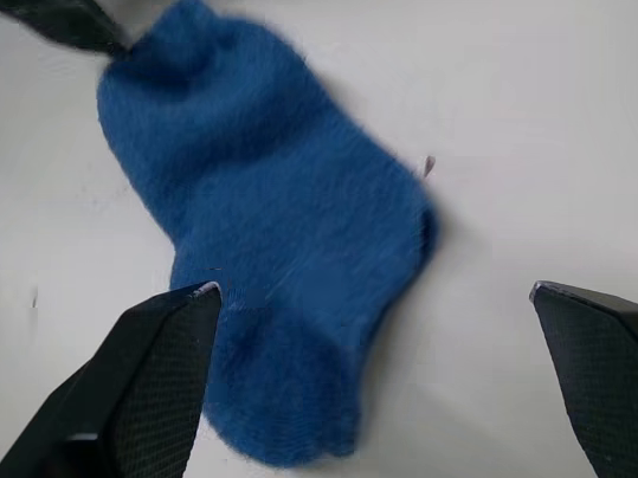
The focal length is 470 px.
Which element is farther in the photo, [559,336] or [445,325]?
[445,325]

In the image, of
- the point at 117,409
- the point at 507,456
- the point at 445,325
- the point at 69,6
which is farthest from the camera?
the point at 69,6

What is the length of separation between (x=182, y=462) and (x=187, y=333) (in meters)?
0.021

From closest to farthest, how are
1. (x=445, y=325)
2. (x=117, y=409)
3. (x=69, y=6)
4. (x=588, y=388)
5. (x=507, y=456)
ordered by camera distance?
1. (x=117, y=409)
2. (x=588, y=388)
3. (x=507, y=456)
4. (x=445, y=325)
5. (x=69, y=6)

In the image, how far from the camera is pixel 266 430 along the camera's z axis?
120 mm

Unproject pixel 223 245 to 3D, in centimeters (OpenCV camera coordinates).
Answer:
(-3.0, 0.2, 14.5)

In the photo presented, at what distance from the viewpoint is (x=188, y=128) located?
0.158 meters

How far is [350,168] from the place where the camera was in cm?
14.6

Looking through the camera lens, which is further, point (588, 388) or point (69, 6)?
point (69, 6)

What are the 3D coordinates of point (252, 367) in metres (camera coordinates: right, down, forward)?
(-0.018, 0.035, 0.127)

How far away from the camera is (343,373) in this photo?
0.121 m

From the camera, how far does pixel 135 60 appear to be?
0.172 m

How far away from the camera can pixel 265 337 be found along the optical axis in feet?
0.426

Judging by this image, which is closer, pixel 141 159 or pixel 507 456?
pixel 507 456

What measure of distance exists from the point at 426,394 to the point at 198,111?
0.117m

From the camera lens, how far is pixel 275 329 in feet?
0.427

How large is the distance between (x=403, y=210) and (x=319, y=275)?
0.031m

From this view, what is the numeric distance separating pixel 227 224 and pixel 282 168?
25 mm

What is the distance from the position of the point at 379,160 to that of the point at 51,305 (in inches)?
5.16

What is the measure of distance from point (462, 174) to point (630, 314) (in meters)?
0.079

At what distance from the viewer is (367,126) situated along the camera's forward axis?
0.543 ft

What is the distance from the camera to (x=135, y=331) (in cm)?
7.2

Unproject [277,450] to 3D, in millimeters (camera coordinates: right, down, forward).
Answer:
(-11, 55, 118)
